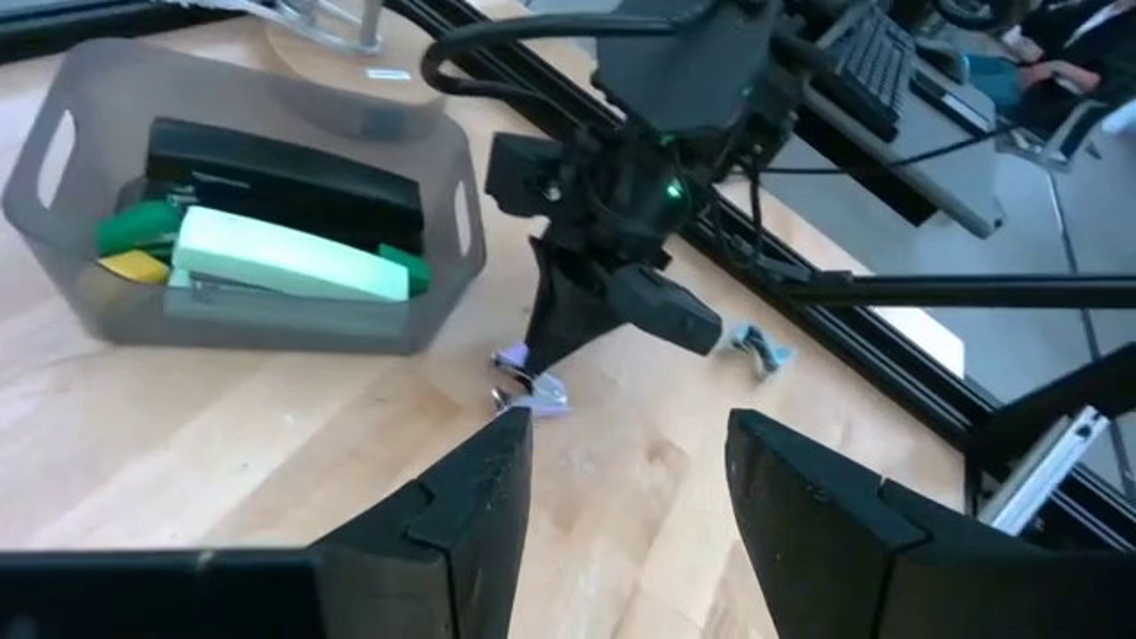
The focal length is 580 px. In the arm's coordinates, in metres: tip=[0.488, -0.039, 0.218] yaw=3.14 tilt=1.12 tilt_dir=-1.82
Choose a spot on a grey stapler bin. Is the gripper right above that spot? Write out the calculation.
Grey stapler bin: pixel (52, 160)
Spot straight below the gripper: below the image
Gap right in the image ≈ -0.200 m
Gap up in the image ≈ 0.171 m
Image right, in the arm's axes = (cos(yaw), sin(yaw)) = (cos(3.14), sin(3.14)) = (-1.000, 0.002)
Image up, in the arm's axes = (-sin(yaw), cos(yaw)) = (-0.002, -1.000)
Move = gap right · image right + gap up · image up = -0.200 · (-1.000, 0.002) + 0.171 · (-0.002, -1.000) = (0.200, -0.171) m
New position = tip + move = (0.488, -0.039) + (0.200, -0.171) = (0.688, -0.210) m
Distance to move = √(0.200² + (-0.171)²) = 0.263 m
Lined up (within 0.02 m)? 0.263 ≥ 0.02, so no
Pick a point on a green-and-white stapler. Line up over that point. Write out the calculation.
Green-and-white stapler: pixel (284, 258)
Spot straight below the gripper: below the image
Gap right in the image ≈ -0.094 m
Gap up in the image ≈ 0.156 m
Image right, in the arm's axes = (cos(yaw), sin(yaw)) = (cos(3.14), sin(3.14)) = (-1.000, 0.002)
Image up, in the arm's axes = (-sin(yaw), cos(yaw)) = (-0.002, -1.000)
Move = gap right · image right + gap up · image up = -0.094 · (-1.000, 0.002) + 0.156 · (-0.002, -1.000) = (0.094, -0.156) m
New position = tip + move = (0.488, -0.039) + (0.094, -0.156) = (0.582, -0.195) m
Distance to move = √(0.094² + (-0.156)²) = 0.182 m
Lined up before the move (within 0.02 m)? 0.182 ≥ 0.02, so no
